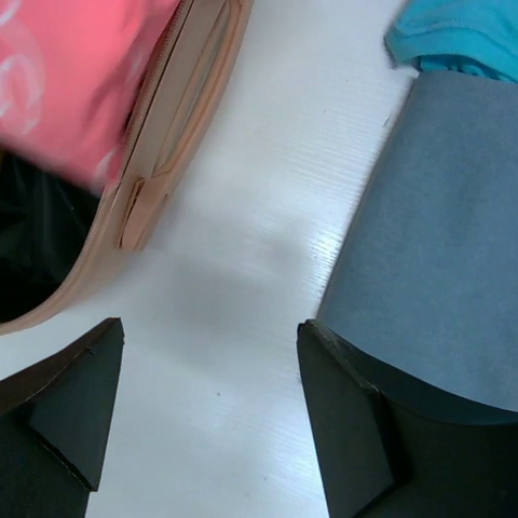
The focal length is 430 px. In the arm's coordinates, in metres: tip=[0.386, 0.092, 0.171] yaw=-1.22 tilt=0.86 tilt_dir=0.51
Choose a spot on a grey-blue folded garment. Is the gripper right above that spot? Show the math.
Grey-blue folded garment: at (458, 239)
Spot straight below the gripper: (252, 288)
Gap right in the picture ≈ 0.142 m
Gap up in the picture ≈ 0.037 m
Picture right, in the arm's axes = (cos(yaw), sin(yaw)) = (cos(-1.22), sin(-1.22)) = (0.344, -0.939)
Picture up, in the arm's axes = (-sin(yaw), cos(yaw)) = (0.939, 0.344)
Move = gap right × picture right + gap up × picture up = 0.142 × (0.344, -0.939) + 0.037 × (0.939, 0.344) = (0.084, -0.121) m
Target = tip + move = (0.386, 0.092) + (0.084, -0.121) = (0.470, -0.029) m
Length of the move = √(0.084² + (-0.121)²) = 0.147 m
Lined up (within 0.02 m)? 0.147 ≥ 0.02, so no
